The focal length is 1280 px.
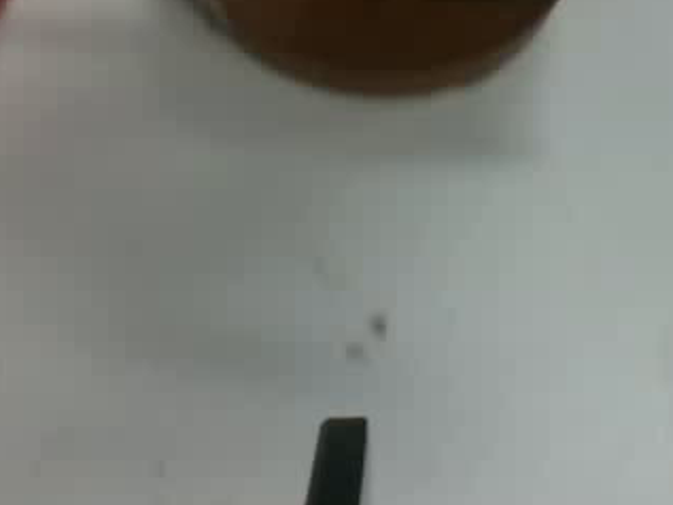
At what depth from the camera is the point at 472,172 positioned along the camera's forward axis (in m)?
0.436

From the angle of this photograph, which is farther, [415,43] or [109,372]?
[415,43]

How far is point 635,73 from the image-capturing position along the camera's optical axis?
1.504 ft

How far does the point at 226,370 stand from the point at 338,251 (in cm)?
5.5

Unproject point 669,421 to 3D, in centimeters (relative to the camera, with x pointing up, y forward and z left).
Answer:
(-5.2, 39.2, -10.3)

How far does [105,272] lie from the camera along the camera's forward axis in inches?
16.34

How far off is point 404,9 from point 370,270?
0.336ft

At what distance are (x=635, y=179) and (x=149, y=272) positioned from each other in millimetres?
167

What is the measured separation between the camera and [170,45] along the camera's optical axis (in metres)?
0.461

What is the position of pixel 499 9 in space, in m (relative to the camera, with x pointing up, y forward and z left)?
(0.088, 0.458, -0.059)

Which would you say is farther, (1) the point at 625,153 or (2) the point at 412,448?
(1) the point at 625,153

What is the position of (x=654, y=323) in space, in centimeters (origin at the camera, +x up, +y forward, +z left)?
(-2.3, 40.9, -10.3)

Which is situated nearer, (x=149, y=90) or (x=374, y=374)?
(x=374, y=374)

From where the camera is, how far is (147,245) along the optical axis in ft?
1.379

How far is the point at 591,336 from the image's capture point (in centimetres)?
40.6

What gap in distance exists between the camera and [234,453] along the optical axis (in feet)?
1.267

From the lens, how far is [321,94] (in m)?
0.451

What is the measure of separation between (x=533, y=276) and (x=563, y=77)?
0.276ft

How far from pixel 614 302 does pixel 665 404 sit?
3.8 centimetres

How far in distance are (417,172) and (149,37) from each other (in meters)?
0.109

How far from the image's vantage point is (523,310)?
41.0 cm
